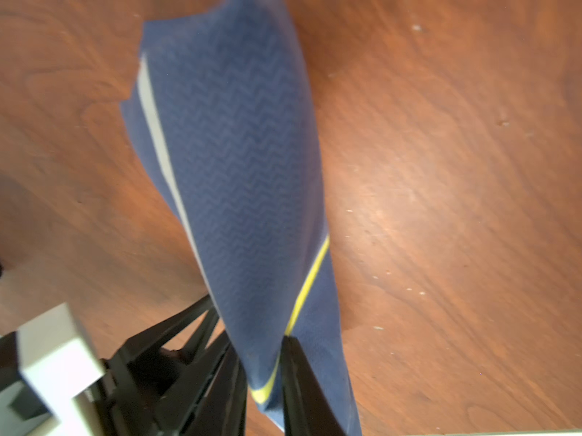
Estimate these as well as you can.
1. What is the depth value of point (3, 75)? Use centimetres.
14.0
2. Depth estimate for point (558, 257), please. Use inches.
5.6
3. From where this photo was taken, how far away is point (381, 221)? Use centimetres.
14.8
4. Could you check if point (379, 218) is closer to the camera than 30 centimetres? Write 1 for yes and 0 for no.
1
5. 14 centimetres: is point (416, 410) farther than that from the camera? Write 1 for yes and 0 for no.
1
